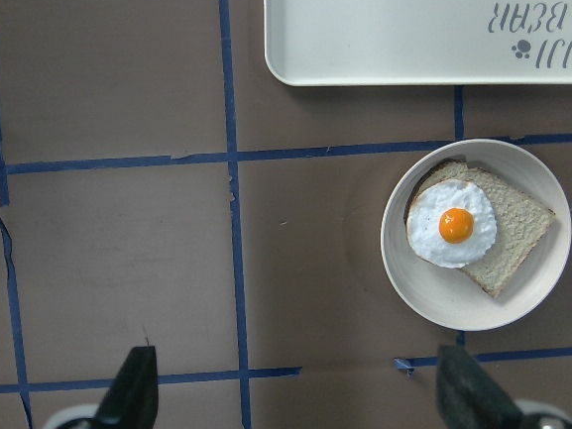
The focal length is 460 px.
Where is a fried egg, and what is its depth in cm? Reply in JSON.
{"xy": [451, 225], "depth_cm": 45.7}
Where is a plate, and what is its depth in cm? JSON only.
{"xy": [443, 294], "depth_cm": 49.4}
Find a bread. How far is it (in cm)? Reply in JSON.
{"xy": [524, 220], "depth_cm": 47.3}
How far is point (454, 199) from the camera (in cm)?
46.4
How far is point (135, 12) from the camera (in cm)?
46.7
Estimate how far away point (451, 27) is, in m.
0.47
